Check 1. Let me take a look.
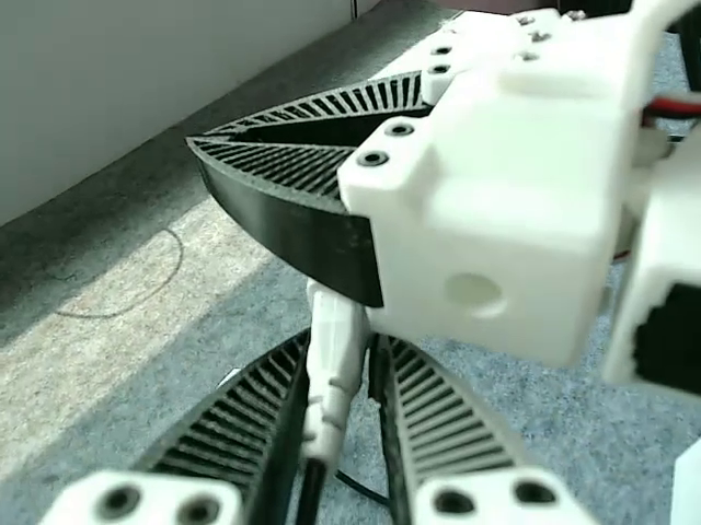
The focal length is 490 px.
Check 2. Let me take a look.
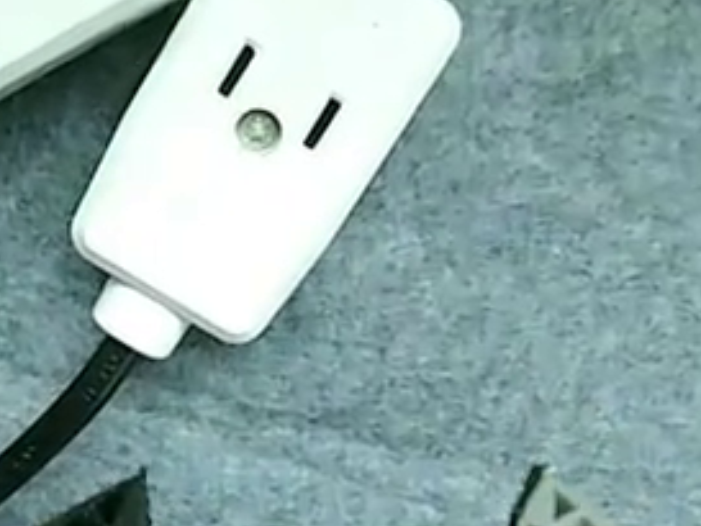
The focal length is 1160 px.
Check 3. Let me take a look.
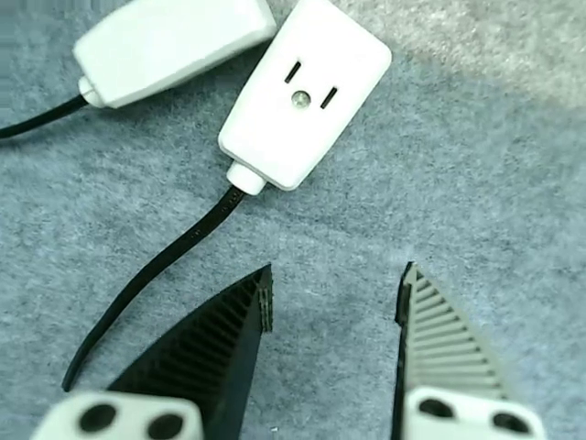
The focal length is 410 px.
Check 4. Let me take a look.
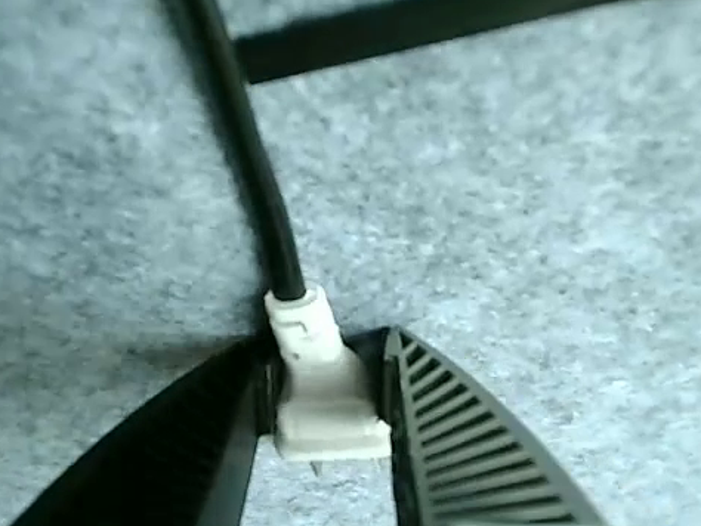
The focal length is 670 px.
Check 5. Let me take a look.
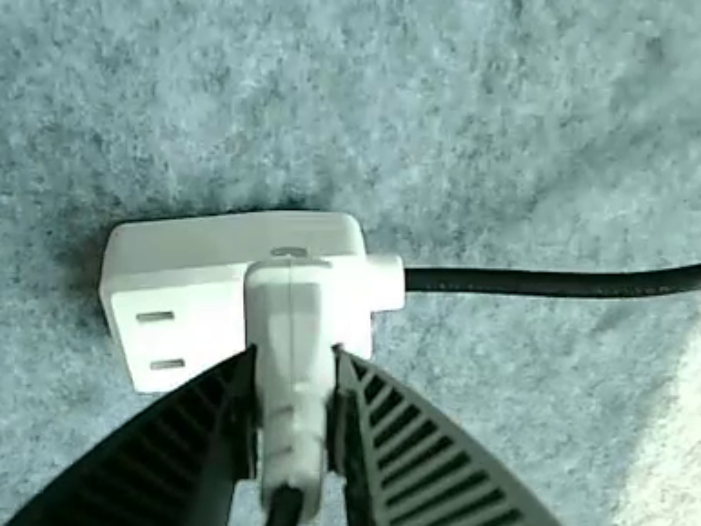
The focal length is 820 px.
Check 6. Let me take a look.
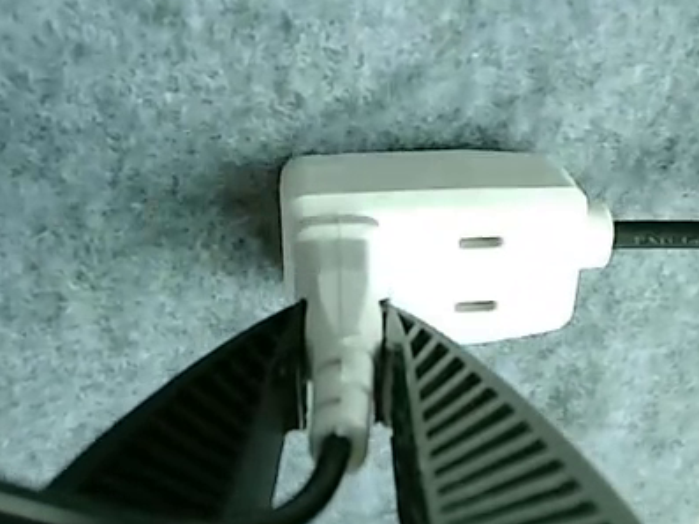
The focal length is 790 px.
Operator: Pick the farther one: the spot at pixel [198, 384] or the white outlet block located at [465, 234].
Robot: Of the spot at pixel [198, 384] and the white outlet block located at [465, 234], the one sitting further away is the white outlet block located at [465, 234].
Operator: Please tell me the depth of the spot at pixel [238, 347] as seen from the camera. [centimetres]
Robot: Measured from the camera, the spot at pixel [238, 347] is 11.6 cm away.
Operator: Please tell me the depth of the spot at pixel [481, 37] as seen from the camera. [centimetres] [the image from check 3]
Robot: The spot at pixel [481, 37] appears at a camera distance of 13.1 cm.
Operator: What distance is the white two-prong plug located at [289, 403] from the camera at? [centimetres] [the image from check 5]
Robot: Along the camera's viewing axis, the white two-prong plug located at [289, 403] is 11.8 cm out.
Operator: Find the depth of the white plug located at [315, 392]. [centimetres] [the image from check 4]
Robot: The photo places the white plug located at [315, 392] at a depth of 13.3 cm.
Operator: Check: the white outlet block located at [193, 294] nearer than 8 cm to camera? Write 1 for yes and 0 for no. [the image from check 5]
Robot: 0
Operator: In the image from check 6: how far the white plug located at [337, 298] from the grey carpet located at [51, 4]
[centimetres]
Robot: The distance from the white plug located at [337, 298] to the grey carpet located at [51, 4] is 6.0 cm.
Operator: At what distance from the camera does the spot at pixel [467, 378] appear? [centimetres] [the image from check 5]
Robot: The spot at pixel [467, 378] appears at a camera distance of 20.1 cm.
